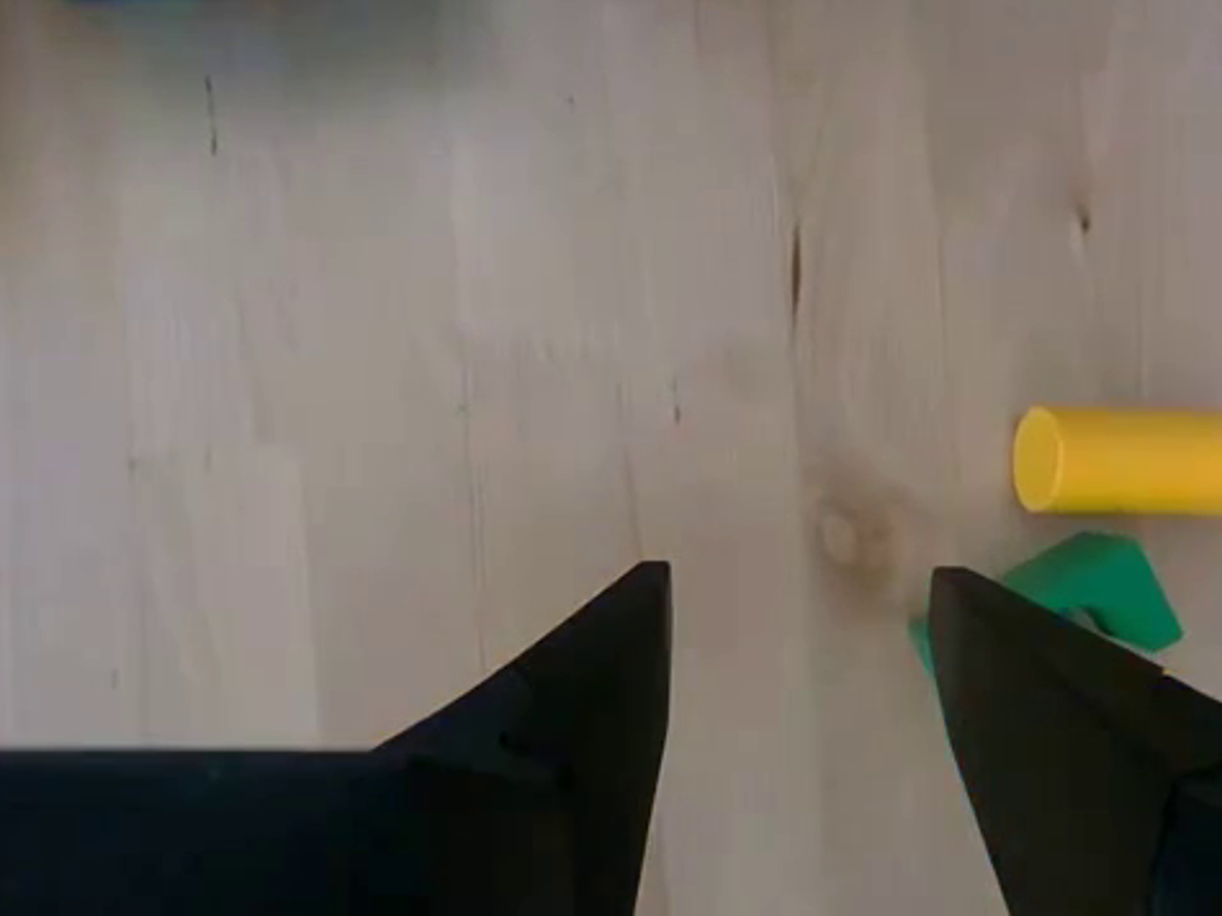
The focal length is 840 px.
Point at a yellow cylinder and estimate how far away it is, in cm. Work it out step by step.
Pixel: (1099, 461)
Edges: (1142, 512), (1144, 411)
Span in the image = √((1144 - 1142)² + (512 - 411)²) = 101 px
Real span ≈ 2.7 cm
Depth = focal length × real span / span in the image = 840 × 2.7 / 101 = 22.5 cm
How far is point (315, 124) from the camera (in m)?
0.238
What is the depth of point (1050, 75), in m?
0.249
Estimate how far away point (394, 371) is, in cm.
23.7
